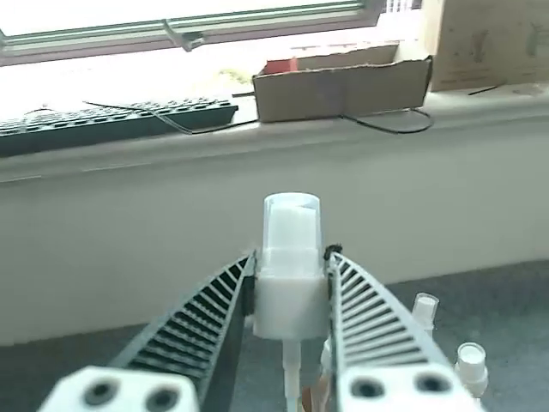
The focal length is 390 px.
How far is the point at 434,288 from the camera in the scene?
535 millimetres

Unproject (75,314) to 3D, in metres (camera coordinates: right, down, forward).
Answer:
(-0.273, 0.150, 0.535)

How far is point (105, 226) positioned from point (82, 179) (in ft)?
0.213

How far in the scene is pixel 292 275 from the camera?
0.414ft

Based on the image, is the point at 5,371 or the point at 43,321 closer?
the point at 5,371

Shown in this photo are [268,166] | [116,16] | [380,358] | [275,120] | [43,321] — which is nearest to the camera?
[380,358]

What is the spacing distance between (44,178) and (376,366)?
47.1 centimetres

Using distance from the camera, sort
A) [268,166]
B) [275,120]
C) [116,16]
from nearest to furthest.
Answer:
[275,120], [268,166], [116,16]

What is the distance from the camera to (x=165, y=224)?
0.498 metres

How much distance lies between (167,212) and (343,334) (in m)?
0.426

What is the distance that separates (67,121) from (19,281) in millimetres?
224

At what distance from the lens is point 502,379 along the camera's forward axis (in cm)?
40.7

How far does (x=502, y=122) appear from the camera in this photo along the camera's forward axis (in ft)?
1.641

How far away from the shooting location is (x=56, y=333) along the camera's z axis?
20.95 inches

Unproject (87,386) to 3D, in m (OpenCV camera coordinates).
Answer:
(-0.036, 0.035, 0.075)

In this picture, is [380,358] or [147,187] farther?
[147,187]

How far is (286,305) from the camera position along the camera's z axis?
12.4cm

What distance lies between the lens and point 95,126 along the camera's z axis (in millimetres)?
419

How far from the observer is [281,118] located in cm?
44.1

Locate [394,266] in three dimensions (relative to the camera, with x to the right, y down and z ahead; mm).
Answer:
(180, 91, 583)

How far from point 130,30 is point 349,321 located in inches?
36.32

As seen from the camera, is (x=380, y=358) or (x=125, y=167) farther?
(x=125, y=167)

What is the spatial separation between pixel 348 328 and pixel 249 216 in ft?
1.375
